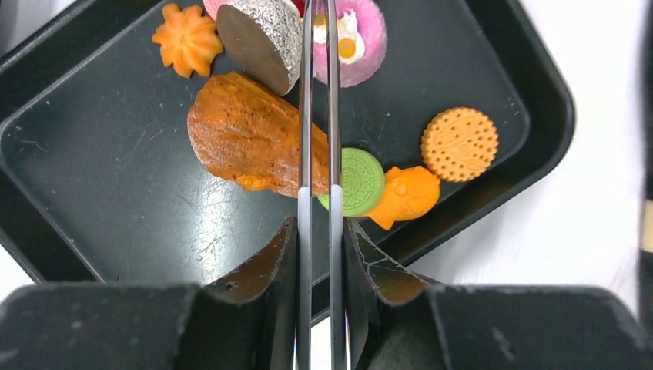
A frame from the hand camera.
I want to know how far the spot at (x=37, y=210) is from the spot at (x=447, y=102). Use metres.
I'd say 0.286 metres.
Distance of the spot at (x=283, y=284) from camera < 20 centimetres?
yes
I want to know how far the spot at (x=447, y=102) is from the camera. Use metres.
That's 0.220 metres.
